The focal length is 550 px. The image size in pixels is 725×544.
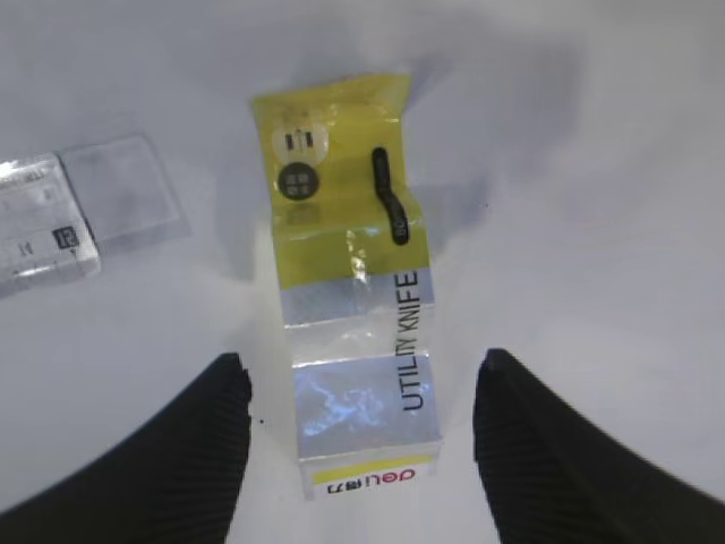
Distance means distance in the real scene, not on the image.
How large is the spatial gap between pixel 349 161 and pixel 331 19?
36mm

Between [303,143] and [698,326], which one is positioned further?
[698,326]

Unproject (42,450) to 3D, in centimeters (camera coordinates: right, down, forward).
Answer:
(-9.6, 6.0, 16.7)

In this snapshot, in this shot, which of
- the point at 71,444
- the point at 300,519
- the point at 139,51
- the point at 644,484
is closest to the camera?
the point at 644,484

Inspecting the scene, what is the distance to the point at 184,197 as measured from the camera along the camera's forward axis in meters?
0.150

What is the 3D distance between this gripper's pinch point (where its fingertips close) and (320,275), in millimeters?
27

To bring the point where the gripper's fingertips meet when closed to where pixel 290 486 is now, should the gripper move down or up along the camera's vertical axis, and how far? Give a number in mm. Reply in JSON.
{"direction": "down", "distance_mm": 53}

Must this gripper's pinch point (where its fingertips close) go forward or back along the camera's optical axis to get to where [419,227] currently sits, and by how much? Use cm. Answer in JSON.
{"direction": "forward", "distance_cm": 2.0}

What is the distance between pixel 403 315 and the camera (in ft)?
0.470

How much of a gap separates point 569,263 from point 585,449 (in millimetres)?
101

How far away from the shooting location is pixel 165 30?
0.136 m

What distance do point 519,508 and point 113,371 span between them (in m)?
0.121

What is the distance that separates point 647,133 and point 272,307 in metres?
0.121

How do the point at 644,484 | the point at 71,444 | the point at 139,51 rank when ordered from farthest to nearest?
the point at 71,444
the point at 139,51
the point at 644,484

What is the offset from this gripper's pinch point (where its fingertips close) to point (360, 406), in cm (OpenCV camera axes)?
(0.0, 1.7, 3.1)

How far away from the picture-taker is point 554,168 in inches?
6.39

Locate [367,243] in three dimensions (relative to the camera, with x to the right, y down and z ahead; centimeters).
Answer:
(0.1, -0.2, 13.9)

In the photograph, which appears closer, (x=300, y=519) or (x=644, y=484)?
(x=644, y=484)

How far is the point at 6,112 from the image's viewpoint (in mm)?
137

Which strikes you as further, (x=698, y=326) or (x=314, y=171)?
(x=698, y=326)

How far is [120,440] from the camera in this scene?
0.559 ft

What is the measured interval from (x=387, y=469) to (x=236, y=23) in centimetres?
12.6

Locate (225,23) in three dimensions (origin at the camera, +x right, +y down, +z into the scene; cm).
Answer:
(-3.4, -5.6, 13.8)

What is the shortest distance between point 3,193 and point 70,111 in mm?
26

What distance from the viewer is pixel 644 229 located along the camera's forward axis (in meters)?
0.173

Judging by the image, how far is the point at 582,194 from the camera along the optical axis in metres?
0.166

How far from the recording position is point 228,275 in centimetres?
15.8
